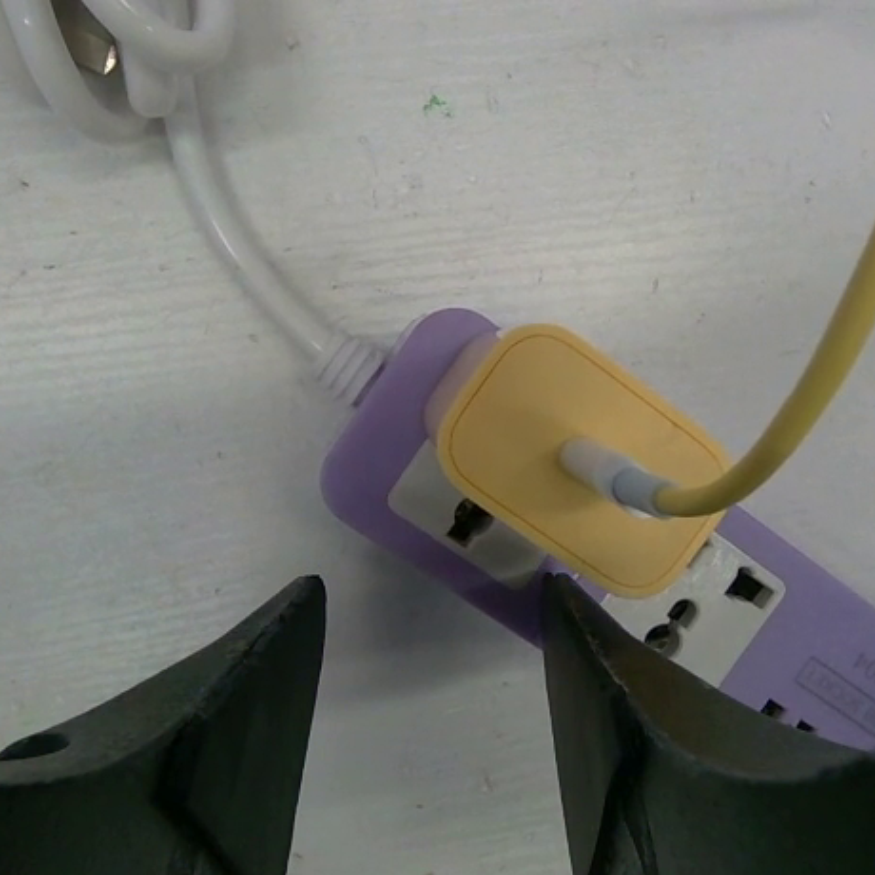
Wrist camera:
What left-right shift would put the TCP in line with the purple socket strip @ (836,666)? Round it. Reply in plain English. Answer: Centering the tool tip on the purple socket strip @ (836,666) calls for a sideways translation of 9cm to the right.
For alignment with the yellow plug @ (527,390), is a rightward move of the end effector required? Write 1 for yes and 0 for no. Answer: 1
